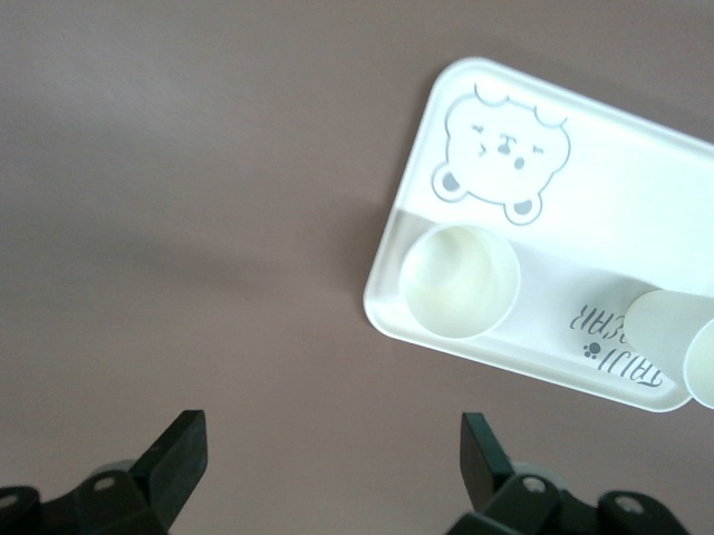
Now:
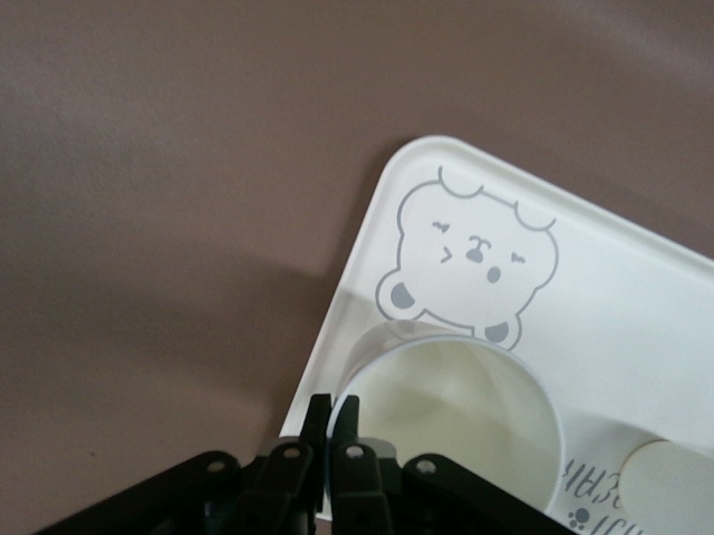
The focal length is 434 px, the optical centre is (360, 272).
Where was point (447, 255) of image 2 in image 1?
[483, 150]
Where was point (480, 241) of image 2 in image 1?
[507, 138]
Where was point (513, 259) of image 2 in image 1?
[534, 150]
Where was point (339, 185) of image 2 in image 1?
[402, 103]
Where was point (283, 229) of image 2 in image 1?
[364, 137]
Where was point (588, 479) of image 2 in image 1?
[599, 320]
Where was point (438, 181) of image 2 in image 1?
[474, 94]
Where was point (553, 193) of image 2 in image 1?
[564, 96]
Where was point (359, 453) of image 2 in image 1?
on the gripper
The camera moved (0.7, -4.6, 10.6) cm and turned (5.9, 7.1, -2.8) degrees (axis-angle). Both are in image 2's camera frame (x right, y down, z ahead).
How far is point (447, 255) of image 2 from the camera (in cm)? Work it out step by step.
Match in image 1: (483, 150)
Lens distortion: small
Without the rotation = (483, 150) rotated by (-5.9, -7.1, 2.8) degrees = (429, 204)
Parallax in y = 204 − 255 = -51 px
Pixels from centre = 204 − 272 = -68 px
Depth = (focal length × move down − pixels from centre × move ahead) ÷ parallax = (434 × (-4.6) − (-68) × 10.6) ÷ (-51) = (-1996.4 − (-720.8)) ÷ (-51) = -1275.6 ÷ (-51) = 25.0 cm
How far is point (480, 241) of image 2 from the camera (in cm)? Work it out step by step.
Match in image 1: (507, 138)
Lens distortion: small
Without the rotation = (507, 138) rotated by (-5.9, -7.1, 2.8) degrees = (451, 195)
Parallax in y = 195 − 241 = -46 px
Pixels from centre = 195 − 272 = -77 px
Depth = (focal length × move down − pixels from centre × move ahead) ÷ parallax = (434 × (-4.6) − (-77) × 10.6) ÷ (-46) = (-1996.4 − (-816.2)) ÷ (-46) = -1180.2 ÷ (-46) = 25.7 cm
